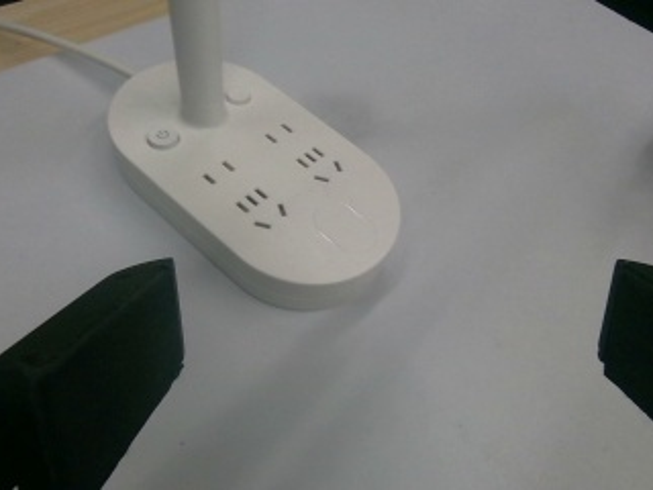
The stem near <196, 62> is how far from the camera (inches)? No need to be exact.
=> 8
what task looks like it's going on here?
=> The open gripper seems to be positioned near the socket base, maybe to plug something in or work with it, but the exact task isn't clear.
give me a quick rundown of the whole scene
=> A rounded white base with power sockets, buttons and an upright post sits on a pale surface, with a cord running off to the upper left. Two dark gripper fingers show at the lower left and right edges, with nothing between their tips. A bit of wood-look surface is visible in the top left corner.
How far is it from the point at <278, 399> over to the stem near <196, 62> (inches)? No need to be exact.
=> 6
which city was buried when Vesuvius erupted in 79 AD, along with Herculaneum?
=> Pompeii was buried along with Herculaneum.
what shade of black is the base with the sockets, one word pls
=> White
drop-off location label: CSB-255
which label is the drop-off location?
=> The drop-off location label is CSB-255.
